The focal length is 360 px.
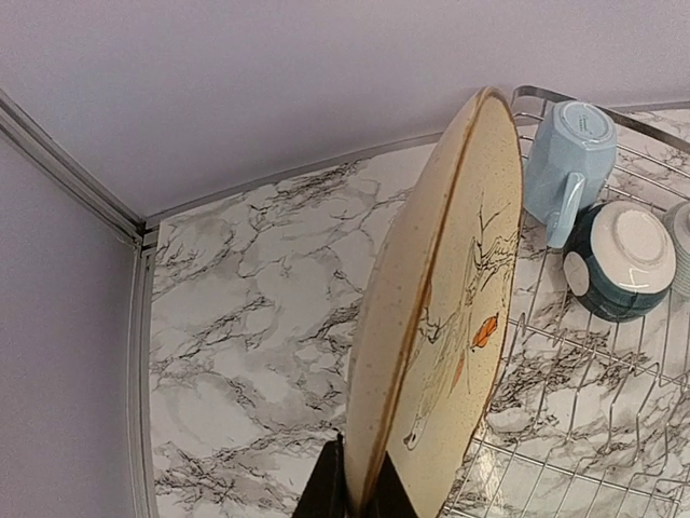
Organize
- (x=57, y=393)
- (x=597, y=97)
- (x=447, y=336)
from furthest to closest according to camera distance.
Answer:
(x=597, y=97), (x=57, y=393), (x=447, y=336)

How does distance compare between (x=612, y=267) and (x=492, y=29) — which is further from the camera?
(x=492, y=29)

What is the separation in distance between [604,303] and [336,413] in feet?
0.856

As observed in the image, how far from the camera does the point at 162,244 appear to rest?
45.7 centimetres

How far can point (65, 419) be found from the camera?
0.299 meters

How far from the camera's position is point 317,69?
34.9cm

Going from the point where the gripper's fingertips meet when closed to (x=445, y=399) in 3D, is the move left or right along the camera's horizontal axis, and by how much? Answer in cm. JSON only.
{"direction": "right", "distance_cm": 4.3}

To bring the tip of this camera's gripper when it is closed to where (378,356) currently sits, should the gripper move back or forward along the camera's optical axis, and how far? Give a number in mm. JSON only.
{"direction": "back", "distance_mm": 26}

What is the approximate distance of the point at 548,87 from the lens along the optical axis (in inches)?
15.45

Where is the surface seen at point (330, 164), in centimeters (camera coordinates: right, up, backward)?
(-2.7, 12.9, -45.0)

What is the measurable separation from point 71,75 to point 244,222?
280mm

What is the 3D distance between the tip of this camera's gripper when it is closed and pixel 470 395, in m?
0.120

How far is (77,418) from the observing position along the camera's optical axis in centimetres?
31.7

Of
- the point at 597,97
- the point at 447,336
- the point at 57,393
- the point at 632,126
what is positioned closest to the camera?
the point at 447,336

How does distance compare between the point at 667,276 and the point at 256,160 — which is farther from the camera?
the point at 256,160

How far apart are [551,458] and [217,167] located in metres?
0.507

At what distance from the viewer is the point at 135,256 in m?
0.493

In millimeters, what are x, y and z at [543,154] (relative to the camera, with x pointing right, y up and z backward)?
(165, 95, -273)

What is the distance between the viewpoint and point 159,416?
35.5cm

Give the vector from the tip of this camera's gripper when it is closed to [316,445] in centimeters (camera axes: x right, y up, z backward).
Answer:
(-3.4, -11.5, -22.1)

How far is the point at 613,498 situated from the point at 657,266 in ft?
0.708

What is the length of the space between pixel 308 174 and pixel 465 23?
0.859 feet

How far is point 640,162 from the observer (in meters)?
0.362

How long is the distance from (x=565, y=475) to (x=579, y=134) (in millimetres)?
294

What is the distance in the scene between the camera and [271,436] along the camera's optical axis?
0.325 metres

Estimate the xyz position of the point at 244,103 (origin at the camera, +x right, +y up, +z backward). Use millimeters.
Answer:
(-121, 183, -370)

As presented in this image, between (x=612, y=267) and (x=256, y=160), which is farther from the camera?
(x=256, y=160)
